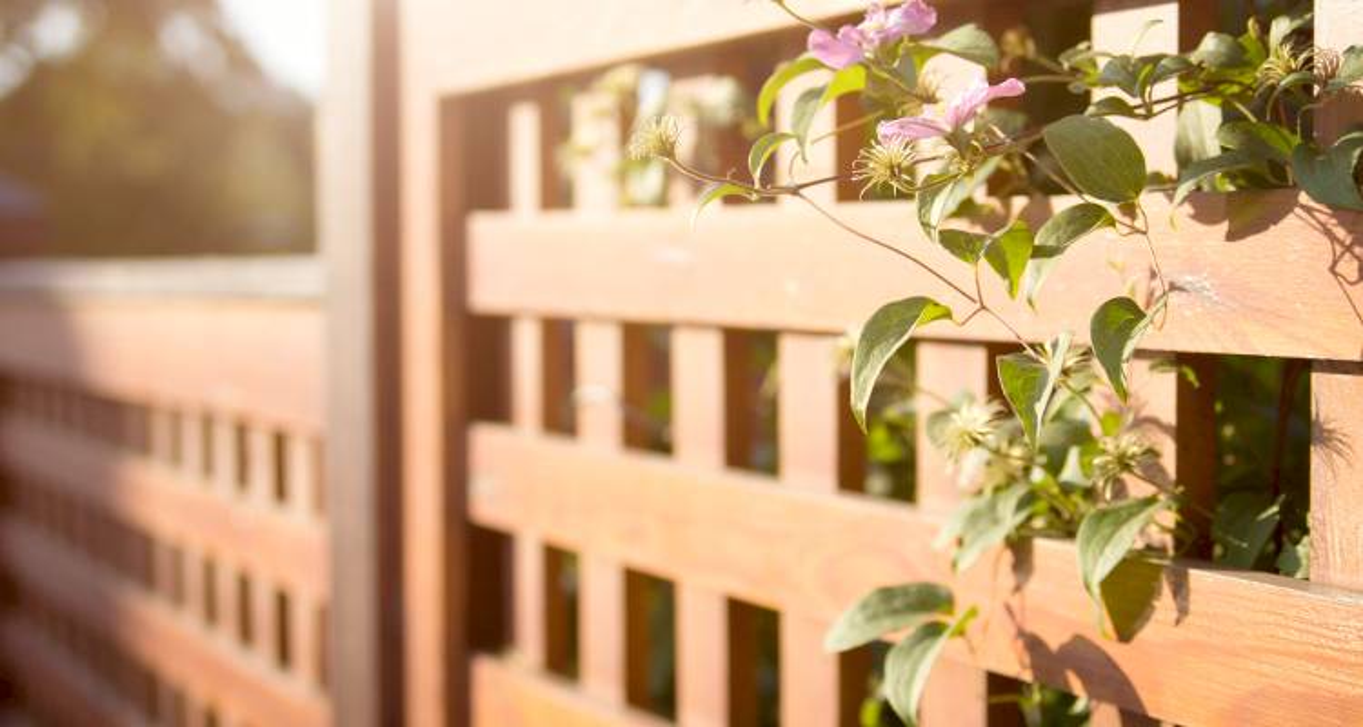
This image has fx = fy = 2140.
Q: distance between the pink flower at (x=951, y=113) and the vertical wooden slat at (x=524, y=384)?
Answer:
~713 millimeters
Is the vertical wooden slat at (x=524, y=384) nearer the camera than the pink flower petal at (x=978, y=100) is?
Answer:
No
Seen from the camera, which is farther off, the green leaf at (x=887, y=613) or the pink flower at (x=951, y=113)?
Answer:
The green leaf
